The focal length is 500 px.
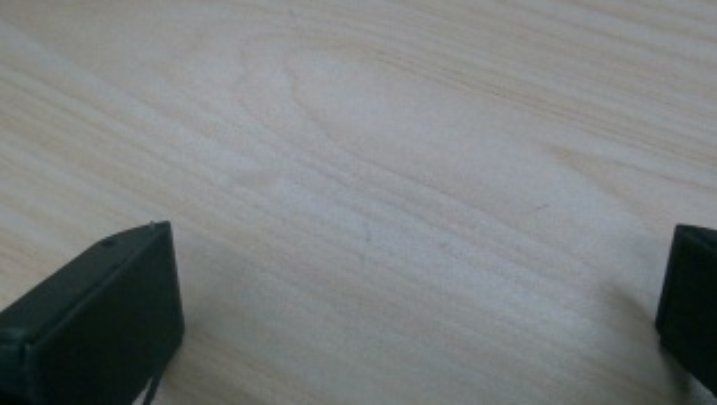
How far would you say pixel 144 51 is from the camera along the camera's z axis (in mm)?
150

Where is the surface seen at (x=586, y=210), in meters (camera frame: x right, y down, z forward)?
(0.055, 0.002, 0.118)

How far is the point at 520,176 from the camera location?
0.123 metres

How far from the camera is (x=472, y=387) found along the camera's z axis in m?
0.102

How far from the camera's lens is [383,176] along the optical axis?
126 mm

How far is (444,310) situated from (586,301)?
32 mm

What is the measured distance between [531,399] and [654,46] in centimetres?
10.7

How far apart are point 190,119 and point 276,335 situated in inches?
2.58

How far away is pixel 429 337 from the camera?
0.351 ft

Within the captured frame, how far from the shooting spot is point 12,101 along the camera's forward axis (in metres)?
0.144

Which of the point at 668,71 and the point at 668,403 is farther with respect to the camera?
the point at 668,71

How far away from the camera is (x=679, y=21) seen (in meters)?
0.143

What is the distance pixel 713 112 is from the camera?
0.422 feet

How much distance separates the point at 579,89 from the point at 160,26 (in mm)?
125

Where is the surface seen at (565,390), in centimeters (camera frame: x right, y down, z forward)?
(4.3, 3.9, 10.1)

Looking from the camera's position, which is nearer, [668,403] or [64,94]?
[668,403]

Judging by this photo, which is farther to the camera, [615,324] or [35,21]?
[35,21]

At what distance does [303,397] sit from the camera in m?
0.103

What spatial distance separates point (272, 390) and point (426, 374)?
0.033m

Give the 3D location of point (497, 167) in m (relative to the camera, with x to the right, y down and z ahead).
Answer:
(0.035, -0.009, 0.125)
